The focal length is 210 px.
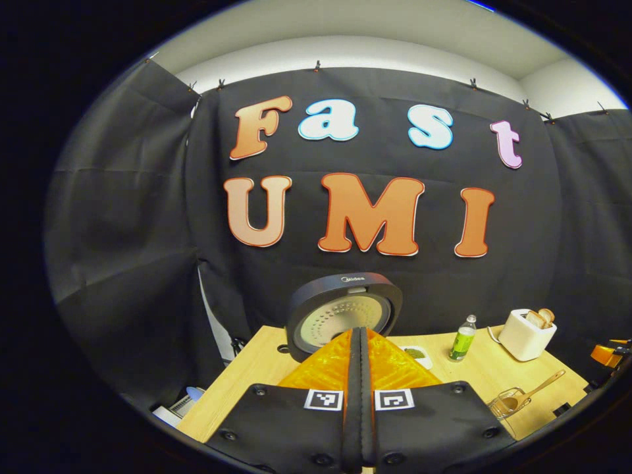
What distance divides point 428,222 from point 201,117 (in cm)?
129.8

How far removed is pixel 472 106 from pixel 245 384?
4.943 feet

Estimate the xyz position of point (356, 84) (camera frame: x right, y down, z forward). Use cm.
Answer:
(13.6, -77.5, 69.4)

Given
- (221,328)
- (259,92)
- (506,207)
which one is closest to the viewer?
(506,207)

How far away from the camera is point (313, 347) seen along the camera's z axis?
388 millimetres

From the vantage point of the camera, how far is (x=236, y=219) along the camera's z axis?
35.10 inches

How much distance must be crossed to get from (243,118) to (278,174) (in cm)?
40.7

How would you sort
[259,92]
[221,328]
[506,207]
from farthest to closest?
[221,328], [259,92], [506,207]

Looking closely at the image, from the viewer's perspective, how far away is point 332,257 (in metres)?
0.80

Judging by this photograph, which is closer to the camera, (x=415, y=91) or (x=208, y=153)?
(x=415, y=91)

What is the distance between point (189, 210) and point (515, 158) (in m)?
1.59

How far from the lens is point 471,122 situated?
1.969ft

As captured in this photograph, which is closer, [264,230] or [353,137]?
[353,137]

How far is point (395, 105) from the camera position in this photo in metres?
0.67

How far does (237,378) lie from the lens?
1.571 ft

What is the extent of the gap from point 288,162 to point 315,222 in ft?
0.98

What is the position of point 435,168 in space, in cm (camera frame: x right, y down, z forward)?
(44.3, -30.5, 66.8)

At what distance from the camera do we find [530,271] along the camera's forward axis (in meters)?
0.60

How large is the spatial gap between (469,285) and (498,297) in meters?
0.21

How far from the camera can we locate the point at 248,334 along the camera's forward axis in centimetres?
109.4

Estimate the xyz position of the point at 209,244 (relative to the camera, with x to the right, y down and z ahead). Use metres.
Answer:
(-0.545, 0.041, 0.975)

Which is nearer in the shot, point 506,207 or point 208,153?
point 506,207

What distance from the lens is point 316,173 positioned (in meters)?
0.77
